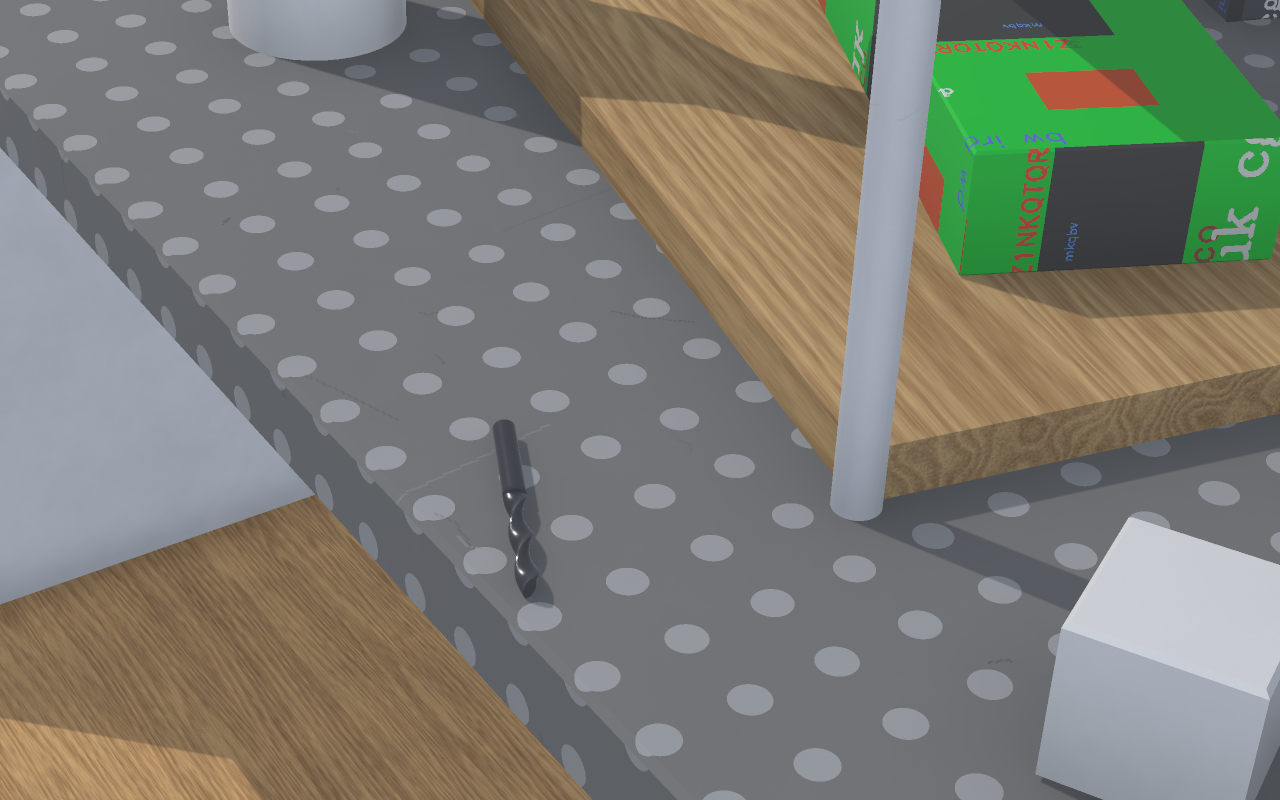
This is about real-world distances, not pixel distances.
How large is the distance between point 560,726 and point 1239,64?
15.30 inches

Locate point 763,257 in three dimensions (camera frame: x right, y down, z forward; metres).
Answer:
(0.034, -0.039, 0.630)

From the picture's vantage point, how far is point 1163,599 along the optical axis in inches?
18.50

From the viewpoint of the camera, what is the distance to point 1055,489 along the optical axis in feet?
1.88

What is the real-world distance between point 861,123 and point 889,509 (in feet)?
0.57

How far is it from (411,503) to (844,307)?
0.430ft

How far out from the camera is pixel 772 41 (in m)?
0.74

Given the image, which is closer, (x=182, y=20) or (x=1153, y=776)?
(x=1153, y=776)

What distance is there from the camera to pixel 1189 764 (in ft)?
1.52

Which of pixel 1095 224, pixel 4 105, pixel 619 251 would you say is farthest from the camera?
pixel 4 105

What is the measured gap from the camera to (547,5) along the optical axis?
2.496 feet

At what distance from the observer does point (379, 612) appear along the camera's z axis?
1585mm

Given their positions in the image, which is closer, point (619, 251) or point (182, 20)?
point (619, 251)

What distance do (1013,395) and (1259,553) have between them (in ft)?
0.23

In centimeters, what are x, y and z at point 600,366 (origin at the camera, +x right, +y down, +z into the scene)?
(-1.1, -0.9, 61.2)

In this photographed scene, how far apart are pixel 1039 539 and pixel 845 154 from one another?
169 mm

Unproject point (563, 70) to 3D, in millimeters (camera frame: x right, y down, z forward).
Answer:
(-24, -104, 721)

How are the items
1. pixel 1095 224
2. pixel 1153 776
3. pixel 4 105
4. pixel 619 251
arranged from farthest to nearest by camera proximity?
pixel 4 105, pixel 619 251, pixel 1095 224, pixel 1153 776

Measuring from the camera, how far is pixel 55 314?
58.62 inches

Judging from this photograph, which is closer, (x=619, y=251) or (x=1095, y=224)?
(x=1095, y=224)

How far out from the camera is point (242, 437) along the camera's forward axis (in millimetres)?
1628

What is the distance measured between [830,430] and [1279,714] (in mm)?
141

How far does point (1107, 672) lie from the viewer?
0.46 metres
